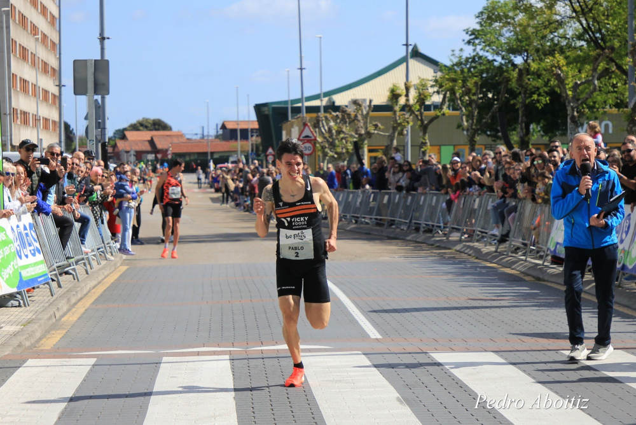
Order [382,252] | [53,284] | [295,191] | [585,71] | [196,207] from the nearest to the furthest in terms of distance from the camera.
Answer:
1. [295,191]
2. [53,284]
3. [382,252]
4. [585,71]
5. [196,207]

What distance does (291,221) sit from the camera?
7406 mm

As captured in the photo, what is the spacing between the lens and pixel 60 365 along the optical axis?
8281mm

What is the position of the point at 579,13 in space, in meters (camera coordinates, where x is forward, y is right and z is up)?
(37.44, 9.77, 7.42)

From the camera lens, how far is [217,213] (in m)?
43.7

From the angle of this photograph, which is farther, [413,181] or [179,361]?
[413,181]

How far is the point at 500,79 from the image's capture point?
5281 centimetres

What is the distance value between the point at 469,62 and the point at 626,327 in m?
47.9

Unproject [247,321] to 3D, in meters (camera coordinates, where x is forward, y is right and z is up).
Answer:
(10.80, -0.76, -1.17)

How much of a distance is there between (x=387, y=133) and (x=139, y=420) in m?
65.0

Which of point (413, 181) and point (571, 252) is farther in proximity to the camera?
point (413, 181)

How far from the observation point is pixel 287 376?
25.1 feet

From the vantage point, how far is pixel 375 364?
26.4 ft

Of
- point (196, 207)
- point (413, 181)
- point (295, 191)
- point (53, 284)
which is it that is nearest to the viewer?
point (295, 191)

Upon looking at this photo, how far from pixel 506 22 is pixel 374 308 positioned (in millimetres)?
35979

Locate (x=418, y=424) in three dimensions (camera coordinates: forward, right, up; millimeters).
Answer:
(6062, 609, -1278)

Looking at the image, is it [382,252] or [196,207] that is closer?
[382,252]

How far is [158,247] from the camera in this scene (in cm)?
2334

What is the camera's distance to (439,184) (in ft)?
81.5

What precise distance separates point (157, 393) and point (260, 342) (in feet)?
7.67

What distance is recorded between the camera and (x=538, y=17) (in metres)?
37.4

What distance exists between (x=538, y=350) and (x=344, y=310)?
10.9 ft

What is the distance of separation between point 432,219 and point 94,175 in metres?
8.46
